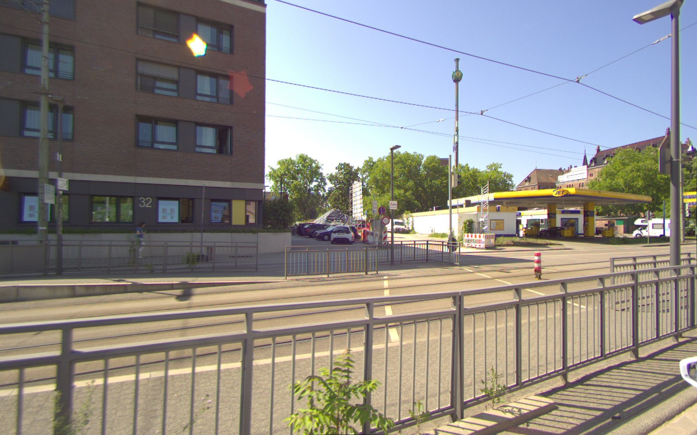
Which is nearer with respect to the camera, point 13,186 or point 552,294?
point 552,294

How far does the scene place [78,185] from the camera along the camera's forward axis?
17795 millimetres

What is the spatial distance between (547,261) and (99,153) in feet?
72.2

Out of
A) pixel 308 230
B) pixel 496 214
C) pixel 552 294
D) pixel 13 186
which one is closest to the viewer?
pixel 552 294

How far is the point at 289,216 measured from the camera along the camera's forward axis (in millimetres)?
22875

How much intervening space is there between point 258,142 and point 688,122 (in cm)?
1998

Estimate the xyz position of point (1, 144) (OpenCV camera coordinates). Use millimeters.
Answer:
(-16066, -3370, 16446)

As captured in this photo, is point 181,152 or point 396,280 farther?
point 181,152

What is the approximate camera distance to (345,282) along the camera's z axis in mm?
9757

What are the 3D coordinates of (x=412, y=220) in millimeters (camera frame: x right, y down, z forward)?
(10644, 78, 62061)

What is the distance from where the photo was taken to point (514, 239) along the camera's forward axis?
105 feet

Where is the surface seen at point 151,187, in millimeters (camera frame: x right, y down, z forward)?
(-10746, -1688, 19244)

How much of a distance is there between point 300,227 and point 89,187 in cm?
2617

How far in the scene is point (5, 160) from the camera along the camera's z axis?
54.0 ft

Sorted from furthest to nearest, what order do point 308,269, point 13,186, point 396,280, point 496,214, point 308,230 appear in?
1. point 496,214
2. point 308,230
3. point 13,186
4. point 308,269
5. point 396,280

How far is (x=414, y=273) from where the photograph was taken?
11.8m

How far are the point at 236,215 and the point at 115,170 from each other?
6.45 m

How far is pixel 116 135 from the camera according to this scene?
60.7ft

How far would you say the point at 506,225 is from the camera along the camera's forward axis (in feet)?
140

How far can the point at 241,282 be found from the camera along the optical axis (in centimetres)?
967

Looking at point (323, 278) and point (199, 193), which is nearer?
point (323, 278)

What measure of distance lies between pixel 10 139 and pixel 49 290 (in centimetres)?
1350

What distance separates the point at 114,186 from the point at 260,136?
8.14 m
